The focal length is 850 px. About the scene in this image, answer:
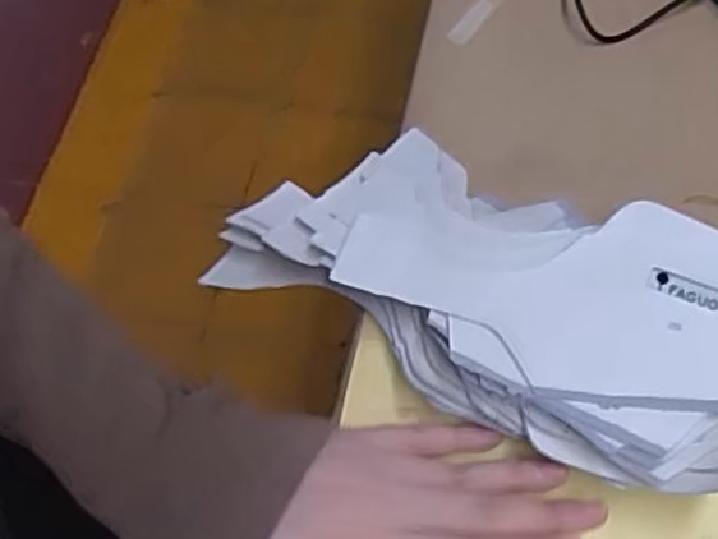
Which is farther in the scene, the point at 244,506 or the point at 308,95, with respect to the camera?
the point at 308,95

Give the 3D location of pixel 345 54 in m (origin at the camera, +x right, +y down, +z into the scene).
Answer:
(-0.015, -0.342, 1.390)

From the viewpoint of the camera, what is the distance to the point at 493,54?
18.21 inches

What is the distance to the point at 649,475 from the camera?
31.3 cm

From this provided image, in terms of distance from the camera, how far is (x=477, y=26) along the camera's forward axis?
0.470 meters

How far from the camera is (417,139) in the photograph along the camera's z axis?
421 mm

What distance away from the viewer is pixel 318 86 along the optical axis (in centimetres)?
137.4

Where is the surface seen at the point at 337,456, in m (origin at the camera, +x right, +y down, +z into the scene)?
(-0.007, 0.073, 0.335)

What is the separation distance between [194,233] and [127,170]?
0.152m

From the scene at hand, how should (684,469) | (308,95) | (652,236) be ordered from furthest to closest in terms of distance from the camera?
(308,95) → (652,236) → (684,469)

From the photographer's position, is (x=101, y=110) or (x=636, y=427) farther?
(x=101, y=110)

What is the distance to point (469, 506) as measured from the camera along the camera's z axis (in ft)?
1.068

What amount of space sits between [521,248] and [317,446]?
4.71 inches

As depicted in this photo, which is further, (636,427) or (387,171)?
(387,171)

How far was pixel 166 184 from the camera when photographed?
1.345 meters

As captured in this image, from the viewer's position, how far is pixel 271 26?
4.624 ft

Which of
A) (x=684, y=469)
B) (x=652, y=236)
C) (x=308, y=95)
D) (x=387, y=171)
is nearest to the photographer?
(x=684, y=469)

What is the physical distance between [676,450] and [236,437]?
0.554 feet

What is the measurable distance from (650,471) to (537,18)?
26.7 cm

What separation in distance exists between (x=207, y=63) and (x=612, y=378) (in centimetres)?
118.5

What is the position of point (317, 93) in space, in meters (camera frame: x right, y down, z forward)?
(-0.058, -0.274, 1.370)

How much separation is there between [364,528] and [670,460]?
0.392ft

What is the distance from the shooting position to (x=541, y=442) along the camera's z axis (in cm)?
33.2
